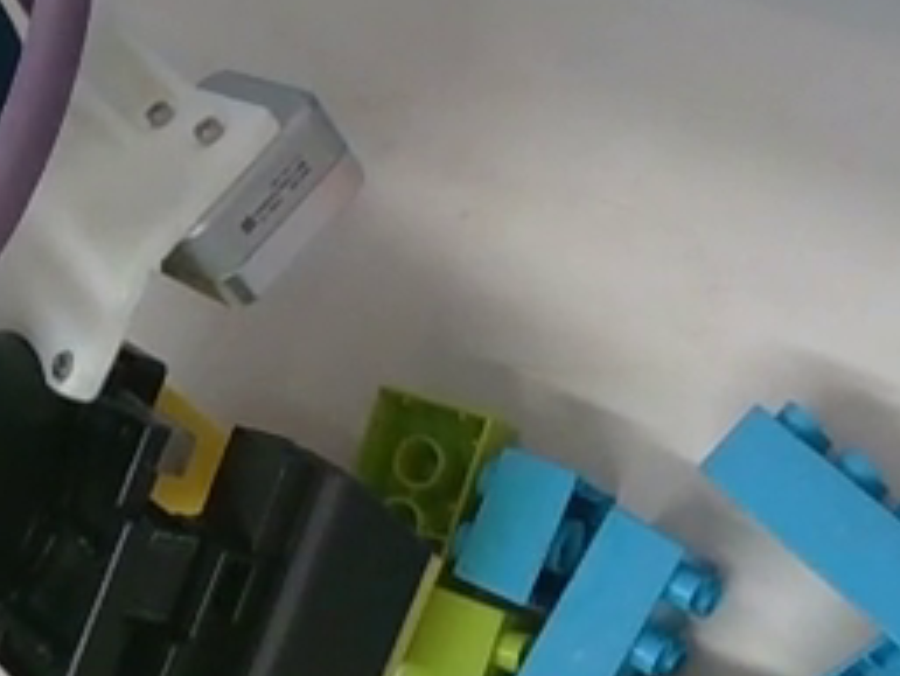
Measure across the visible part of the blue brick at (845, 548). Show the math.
Actual size: about 2.0 cm
Opposite edges: (822, 576), (888, 500)
Apparent size = sqrt((888 - 822)^2 + (576 - 500)^2) = 101 px
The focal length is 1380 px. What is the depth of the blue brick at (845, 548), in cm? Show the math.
Distance = focal length * actual size / apparent size = 1380 * 2.0 / 101 = 27.3 cm
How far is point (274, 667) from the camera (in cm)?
26.8
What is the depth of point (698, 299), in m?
0.34
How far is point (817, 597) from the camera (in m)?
0.31
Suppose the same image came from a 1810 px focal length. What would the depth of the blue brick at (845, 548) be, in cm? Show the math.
Distance = focal length * actual size / apparent size = 1810 * 2.0 / 101 = 35.8 cm
